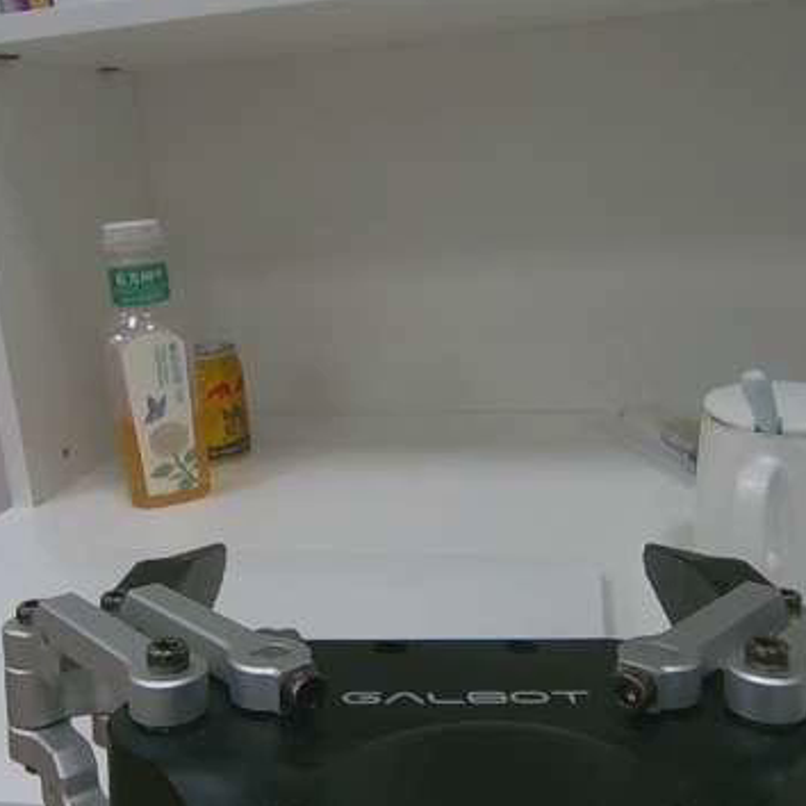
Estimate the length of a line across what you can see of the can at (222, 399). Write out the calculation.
Real size ≈ 9.2 cm
Edges: (217, 342), (227, 455)
Size in pixels = √((227 - 217)² + (455 - 342)²) = 113 px
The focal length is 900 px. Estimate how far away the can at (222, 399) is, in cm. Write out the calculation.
Depth = focal length · real size / size in pixels = 900 · 9.2 / 113 = 73.3 cm
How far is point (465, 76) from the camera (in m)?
0.746
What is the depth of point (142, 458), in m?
0.633
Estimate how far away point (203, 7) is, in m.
0.547
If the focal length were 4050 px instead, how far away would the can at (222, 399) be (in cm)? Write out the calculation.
Depth = focal length · real size / size in pixels = 4050 · 9.2 / 113 = 329.7 cm
